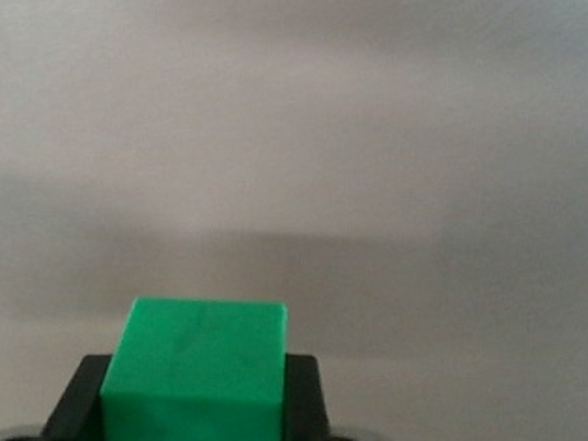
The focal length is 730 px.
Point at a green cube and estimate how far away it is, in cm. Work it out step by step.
Pixel: (193, 384)
Edges: (103, 415), (280, 419)
Span in pixels = √((280 - 103)² + (419 - 415)²) = 177 px
Physical span ≈ 3.3 cm
Depth = focal length · physical span / span in pixels = 730 · 3.3 / 177 = 13.6 cm
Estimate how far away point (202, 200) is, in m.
0.219
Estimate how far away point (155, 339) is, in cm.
14.8
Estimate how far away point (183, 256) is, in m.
0.224
